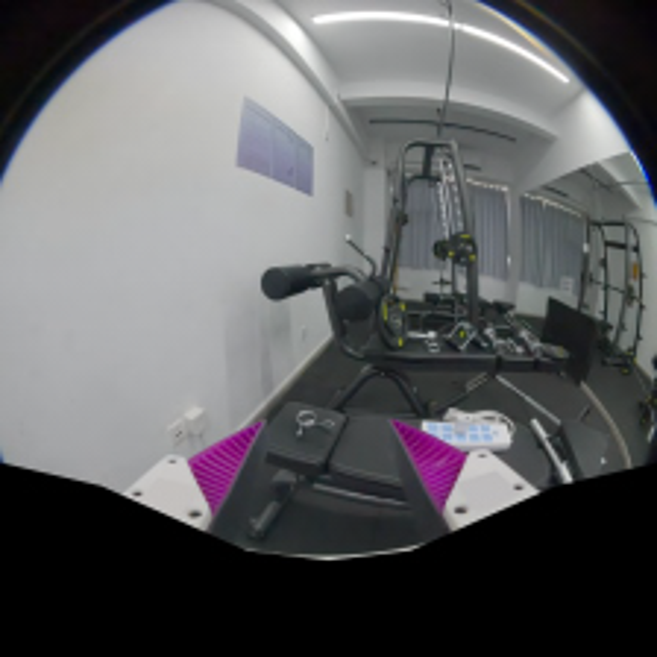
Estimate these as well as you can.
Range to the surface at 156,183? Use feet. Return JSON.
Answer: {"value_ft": 2.0}
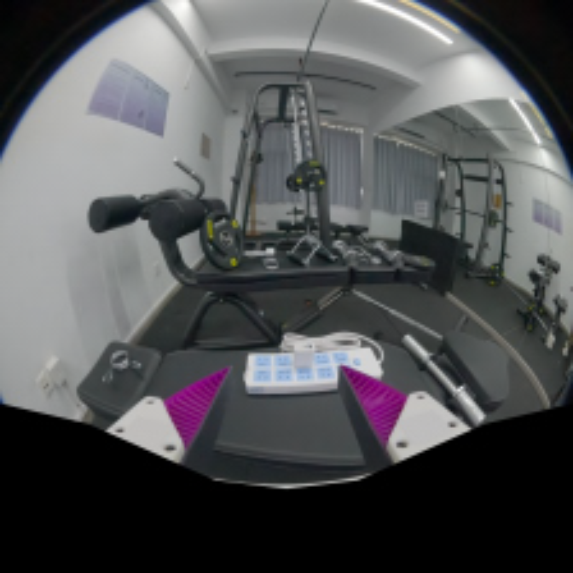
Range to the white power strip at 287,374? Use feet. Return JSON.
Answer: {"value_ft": 1.5}
